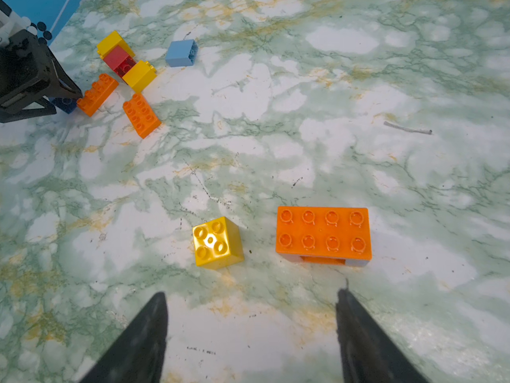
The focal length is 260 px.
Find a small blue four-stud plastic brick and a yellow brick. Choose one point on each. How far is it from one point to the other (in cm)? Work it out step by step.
Small blue four-stud plastic brick: pixel (183, 49), depth ≈ 37.5 cm
Yellow brick: pixel (217, 242), depth ≈ 22.4 cm
Gap in the image plane ≈ 21.9 cm
Depth gap = 37.5 − 22.4 = 15.1 cm
Distance = √(gap in the image plane² + depth gap²) = √(21.9² + 15.1²) = 26.6 cm
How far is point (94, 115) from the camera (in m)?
0.391
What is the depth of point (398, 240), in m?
0.221
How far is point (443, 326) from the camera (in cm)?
19.1
